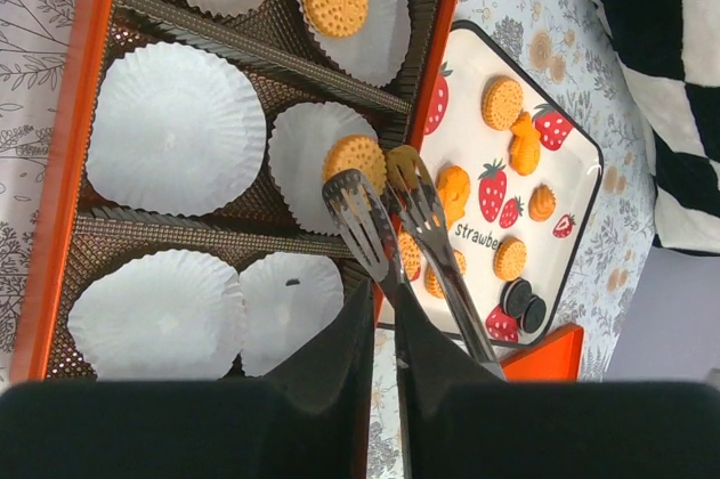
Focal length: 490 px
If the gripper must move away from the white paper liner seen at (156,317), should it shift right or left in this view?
right

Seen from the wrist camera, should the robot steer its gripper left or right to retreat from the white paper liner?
right

